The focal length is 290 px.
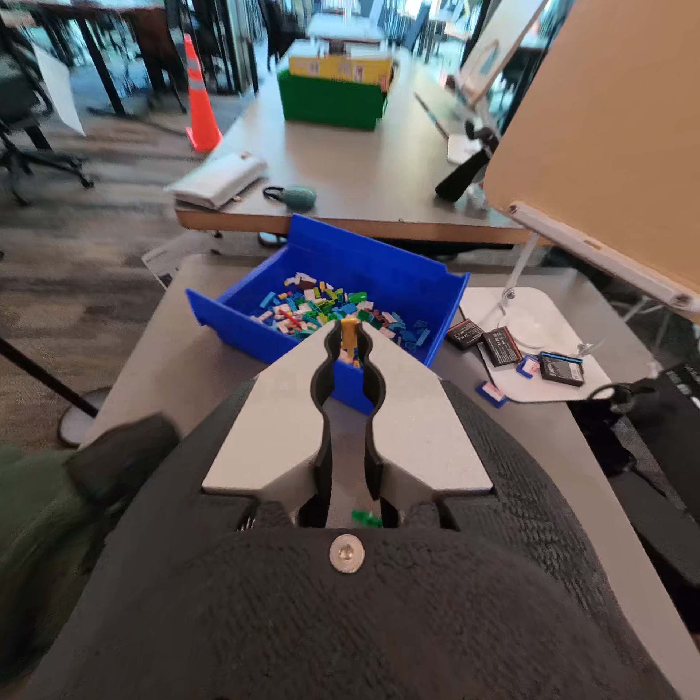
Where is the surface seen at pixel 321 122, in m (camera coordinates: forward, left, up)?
(0.840, 0.081, 0.650)

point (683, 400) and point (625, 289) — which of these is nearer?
point (683, 400)

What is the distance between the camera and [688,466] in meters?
0.341

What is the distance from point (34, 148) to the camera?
247.3 centimetres

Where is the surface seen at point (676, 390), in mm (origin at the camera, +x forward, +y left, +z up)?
(368, -409, -50)

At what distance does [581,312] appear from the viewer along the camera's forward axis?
19.74 inches

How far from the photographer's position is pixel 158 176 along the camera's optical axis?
7.492 ft

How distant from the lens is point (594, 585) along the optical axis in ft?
0.162

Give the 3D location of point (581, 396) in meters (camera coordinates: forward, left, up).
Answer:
(0.390, -0.308, -0.061)

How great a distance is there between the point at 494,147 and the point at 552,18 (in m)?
3.318

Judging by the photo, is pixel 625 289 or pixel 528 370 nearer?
pixel 528 370

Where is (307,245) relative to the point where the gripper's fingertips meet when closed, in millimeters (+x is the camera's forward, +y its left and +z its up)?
(320, 68, 155)

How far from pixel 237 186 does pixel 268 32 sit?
12.451 ft

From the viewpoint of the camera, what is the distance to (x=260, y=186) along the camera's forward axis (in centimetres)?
56.1

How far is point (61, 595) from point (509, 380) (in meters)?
0.483

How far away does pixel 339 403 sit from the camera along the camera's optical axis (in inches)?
14.46

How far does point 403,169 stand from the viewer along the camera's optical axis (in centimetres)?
66.6

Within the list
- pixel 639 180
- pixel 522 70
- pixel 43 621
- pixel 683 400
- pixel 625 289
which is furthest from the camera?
pixel 522 70

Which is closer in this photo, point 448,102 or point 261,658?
point 261,658

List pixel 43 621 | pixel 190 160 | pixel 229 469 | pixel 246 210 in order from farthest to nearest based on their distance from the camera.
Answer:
pixel 190 160 → pixel 246 210 → pixel 43 621 → pixel 229 469

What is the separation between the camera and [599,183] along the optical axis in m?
0.310

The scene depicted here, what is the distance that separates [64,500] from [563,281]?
74.2 centimetres

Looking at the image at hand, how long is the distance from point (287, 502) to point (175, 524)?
0.022 metres

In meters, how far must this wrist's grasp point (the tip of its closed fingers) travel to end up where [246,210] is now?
0.446

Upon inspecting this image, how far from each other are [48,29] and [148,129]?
4.720 feet

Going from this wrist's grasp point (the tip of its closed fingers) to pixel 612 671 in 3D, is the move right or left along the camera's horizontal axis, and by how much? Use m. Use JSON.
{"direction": "right", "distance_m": 0.035}

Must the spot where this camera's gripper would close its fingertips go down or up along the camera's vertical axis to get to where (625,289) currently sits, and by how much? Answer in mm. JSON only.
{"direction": "up", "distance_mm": 332}
